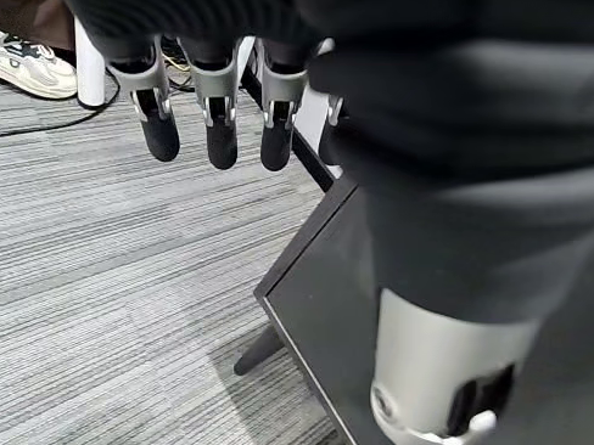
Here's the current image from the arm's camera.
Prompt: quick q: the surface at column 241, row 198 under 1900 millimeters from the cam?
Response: yep

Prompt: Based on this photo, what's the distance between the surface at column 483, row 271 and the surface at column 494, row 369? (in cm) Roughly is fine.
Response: roughly 3 centimeters

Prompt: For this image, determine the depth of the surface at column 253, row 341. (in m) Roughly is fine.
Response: roughly 0.64 meters

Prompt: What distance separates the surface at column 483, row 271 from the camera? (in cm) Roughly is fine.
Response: roughly 7 centimeters

